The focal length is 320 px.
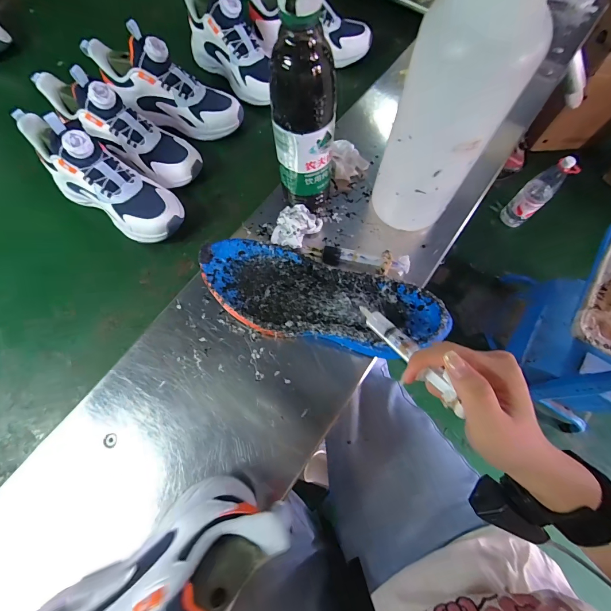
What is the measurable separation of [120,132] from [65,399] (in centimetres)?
35.2

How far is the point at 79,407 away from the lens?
1.132ft

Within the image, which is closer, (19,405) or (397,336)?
(397,336)

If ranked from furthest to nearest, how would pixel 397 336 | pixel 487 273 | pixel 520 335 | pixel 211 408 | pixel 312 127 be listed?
pixel 487 273 → pixel 520 335 → pixel 211 408 → pixel 312 127 → pixel 397 336

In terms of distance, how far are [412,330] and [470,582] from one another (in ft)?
0.844

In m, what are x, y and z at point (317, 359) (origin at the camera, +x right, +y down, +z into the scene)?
(0.014, 0.062, 0.364)

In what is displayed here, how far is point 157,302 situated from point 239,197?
0.646 ft

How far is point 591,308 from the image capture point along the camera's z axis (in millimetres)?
694

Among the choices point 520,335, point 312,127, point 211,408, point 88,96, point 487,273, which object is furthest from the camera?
point 487,273

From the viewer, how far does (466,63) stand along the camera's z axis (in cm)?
23.6

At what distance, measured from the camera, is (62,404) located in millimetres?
374

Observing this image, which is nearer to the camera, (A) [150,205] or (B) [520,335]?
(A) [150,205]

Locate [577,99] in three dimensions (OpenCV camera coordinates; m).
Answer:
(0.957, -0.727, 1.129)

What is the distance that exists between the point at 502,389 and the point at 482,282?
1.253m

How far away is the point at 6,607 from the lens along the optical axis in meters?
0.287

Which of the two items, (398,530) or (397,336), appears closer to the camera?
(397,336)

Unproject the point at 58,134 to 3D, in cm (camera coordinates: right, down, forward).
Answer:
(-28.8, -20.0, 37.5)

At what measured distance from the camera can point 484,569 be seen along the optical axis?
13.22 inches

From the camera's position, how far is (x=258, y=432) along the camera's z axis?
340 mm

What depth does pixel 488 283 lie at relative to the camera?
1286 millimetres

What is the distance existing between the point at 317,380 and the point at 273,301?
0.332ft

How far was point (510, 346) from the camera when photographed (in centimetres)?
111.2

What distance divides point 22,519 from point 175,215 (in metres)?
0.365
